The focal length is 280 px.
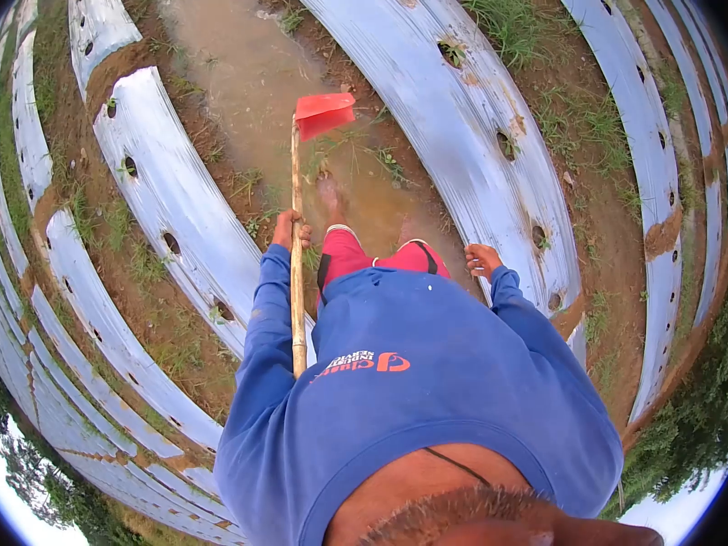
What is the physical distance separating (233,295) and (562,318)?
1801 millimetres

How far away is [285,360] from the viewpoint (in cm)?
42.7

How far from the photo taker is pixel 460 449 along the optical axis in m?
0.165

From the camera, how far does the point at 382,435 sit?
0.188 meters

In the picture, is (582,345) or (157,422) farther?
(157,422)

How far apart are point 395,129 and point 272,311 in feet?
3.135

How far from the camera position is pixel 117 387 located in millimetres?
1796

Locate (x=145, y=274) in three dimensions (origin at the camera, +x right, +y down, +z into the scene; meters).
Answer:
(-1.310, 0.023, 1.303)

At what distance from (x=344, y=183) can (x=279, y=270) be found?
746mm

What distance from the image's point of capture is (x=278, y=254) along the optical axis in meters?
0.545

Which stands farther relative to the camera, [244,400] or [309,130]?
[309,130]

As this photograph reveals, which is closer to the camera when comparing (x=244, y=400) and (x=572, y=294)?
(x=244, y=400)

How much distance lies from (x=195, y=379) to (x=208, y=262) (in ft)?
3.546

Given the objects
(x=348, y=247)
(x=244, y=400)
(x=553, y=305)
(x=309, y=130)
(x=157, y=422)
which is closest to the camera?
(x=244, y=400)

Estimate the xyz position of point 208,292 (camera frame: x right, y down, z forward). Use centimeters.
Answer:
(-73.6, 9.9, 118.2)

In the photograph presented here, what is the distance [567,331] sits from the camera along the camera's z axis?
1371 millimetres

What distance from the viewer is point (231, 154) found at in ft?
3.681

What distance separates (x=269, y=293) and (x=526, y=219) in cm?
111.4

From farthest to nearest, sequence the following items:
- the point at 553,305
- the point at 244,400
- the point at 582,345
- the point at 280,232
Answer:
the point at 582,345 → the point at 553,305 → the point at 280,232 → the point at 244,400

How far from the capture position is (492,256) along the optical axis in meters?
0.622

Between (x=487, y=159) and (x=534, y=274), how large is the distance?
60.1 cm

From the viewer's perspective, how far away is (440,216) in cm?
123.4

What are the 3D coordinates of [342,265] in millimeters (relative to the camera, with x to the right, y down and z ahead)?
(-53, -20, 702)
